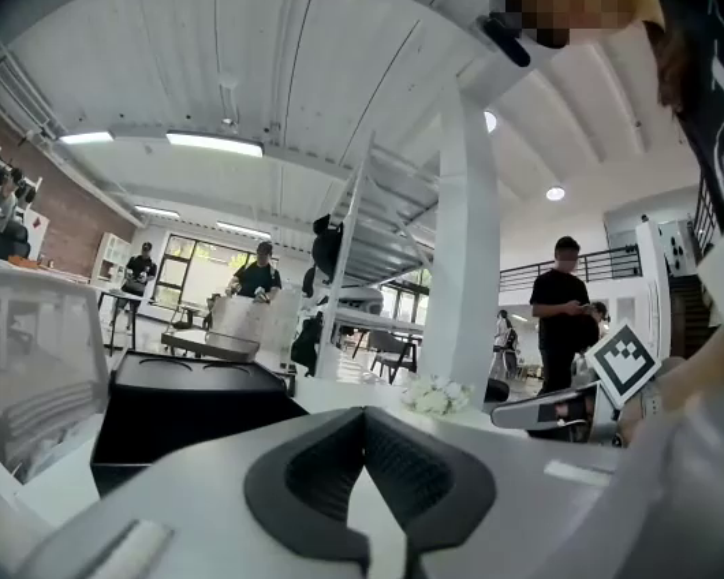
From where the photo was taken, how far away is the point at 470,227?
0.845m

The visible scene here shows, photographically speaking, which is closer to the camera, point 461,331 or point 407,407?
point 407,407

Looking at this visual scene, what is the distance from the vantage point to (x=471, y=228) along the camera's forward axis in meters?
0.848

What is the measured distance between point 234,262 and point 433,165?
4.753m

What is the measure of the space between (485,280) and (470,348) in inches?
12.30

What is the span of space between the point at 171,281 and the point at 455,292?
6104 millimetres

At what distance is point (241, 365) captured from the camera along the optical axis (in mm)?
366

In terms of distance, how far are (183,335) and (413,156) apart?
2.815 metres

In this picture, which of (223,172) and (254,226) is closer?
(223,172)

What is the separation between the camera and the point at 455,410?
1.610 feet

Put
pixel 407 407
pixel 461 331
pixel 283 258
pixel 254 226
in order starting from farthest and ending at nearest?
pixel 283 258 → pixel 254 226 → pixel 461 331 → pixel 407 407

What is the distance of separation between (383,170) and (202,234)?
5.345 metres

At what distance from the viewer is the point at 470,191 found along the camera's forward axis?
2.910ft

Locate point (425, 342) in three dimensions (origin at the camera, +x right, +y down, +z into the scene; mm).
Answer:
(291, 239, 896)

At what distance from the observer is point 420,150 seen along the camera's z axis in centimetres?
204.9

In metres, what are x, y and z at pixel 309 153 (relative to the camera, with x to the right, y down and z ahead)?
(-0.664, -1.746, 2.362)

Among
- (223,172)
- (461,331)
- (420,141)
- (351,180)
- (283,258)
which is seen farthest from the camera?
(283,258)

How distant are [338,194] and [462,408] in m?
3.340

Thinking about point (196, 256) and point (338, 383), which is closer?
point (338, 383)

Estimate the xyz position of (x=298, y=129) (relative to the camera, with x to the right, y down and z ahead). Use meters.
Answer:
(-0.713, -1.840, 1.993)

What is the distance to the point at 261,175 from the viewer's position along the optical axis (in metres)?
2.883

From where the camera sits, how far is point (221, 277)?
4.505 meters

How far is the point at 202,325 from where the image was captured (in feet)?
9.833
